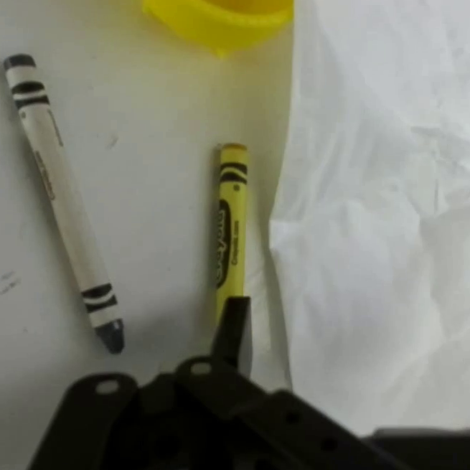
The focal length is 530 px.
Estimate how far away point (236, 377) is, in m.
0.112
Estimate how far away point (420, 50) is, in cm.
22.5
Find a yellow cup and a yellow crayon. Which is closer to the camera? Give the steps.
Yellow cup: at (223, 15), depth ~ 14.8 cm
Yellow crayon: at (232, 153), depth ~ 17.4 cm
Compare the depths: 14.8 < 17.4
Answer: yellow cup
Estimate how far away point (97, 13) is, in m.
0.169
